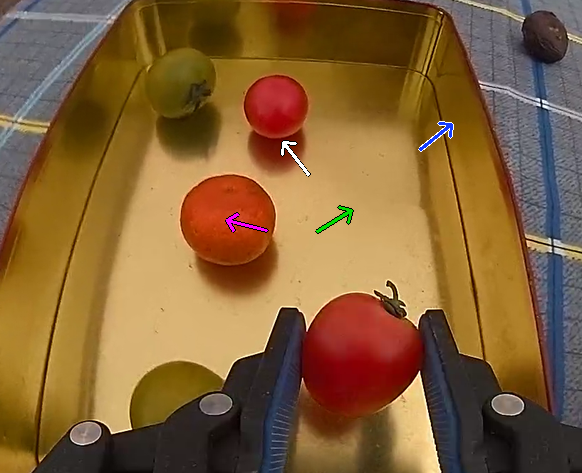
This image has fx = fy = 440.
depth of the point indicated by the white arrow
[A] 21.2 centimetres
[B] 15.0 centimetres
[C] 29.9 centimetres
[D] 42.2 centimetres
A
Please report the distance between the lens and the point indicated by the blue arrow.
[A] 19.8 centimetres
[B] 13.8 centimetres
A
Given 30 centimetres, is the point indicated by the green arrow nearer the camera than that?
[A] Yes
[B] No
A
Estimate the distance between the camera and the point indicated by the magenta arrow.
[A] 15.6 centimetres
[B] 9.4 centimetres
A
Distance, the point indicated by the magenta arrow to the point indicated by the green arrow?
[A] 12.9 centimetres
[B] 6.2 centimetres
B
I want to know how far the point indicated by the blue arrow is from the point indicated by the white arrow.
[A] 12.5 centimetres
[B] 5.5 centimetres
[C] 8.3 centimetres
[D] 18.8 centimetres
C
